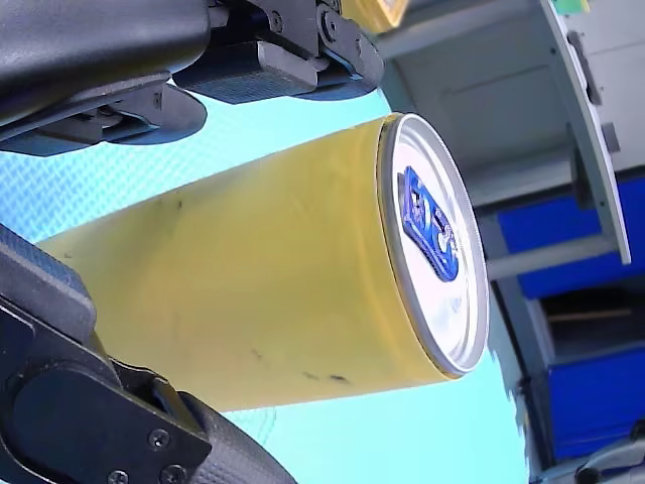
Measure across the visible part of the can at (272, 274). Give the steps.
Real span: about 5.1 cm
Edge pixels: (236, 168), (315, 400)
Span in the image = sqrt((315 - 236)^2 + (400 - 168)^2) = 245 px
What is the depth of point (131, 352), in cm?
14.1
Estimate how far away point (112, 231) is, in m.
0.153
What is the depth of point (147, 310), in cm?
13.8
